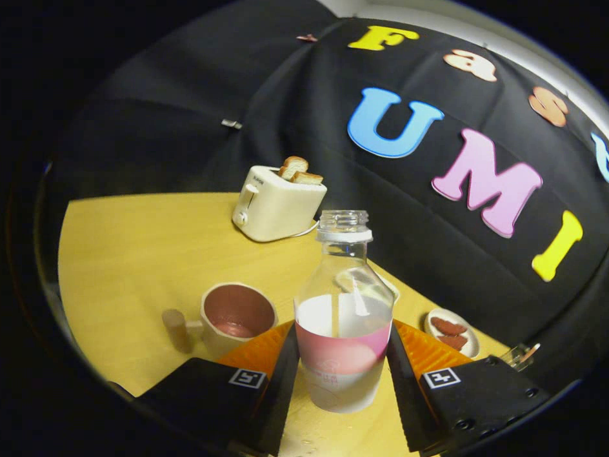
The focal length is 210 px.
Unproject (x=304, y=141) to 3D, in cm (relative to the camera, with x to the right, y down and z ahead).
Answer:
(-1.6, -40.5, 79.4)

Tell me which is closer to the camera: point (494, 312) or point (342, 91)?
point (494, 312)

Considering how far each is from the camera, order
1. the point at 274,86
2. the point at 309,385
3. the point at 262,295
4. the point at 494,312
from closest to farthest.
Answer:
1. the point at 309,385
2. the point at 262,295
3. the point at 494,312
4. the point at 274,86

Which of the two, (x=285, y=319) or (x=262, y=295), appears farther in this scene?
(x=285, y=319)

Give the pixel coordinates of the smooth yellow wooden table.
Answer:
(142, 254)

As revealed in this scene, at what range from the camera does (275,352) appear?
98 mm

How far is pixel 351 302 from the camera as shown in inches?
3.80

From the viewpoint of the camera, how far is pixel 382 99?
60.5 cm

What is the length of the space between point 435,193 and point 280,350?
66.1 cm

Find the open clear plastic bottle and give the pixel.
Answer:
(342, 319)

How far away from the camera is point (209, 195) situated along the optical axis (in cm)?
66.3

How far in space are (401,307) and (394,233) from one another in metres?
0.312

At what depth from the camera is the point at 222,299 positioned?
0.610 feet

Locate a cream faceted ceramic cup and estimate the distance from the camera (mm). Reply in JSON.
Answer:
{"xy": [232, 317], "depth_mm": 203}

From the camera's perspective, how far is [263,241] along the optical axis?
1.571ft

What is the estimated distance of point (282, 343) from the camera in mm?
110

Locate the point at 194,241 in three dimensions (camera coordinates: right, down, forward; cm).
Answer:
(-22.7, 2.8, 39.1)

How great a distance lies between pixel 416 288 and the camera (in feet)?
2.067

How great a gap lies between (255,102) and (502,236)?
121.7cm

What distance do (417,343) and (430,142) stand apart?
695 mm
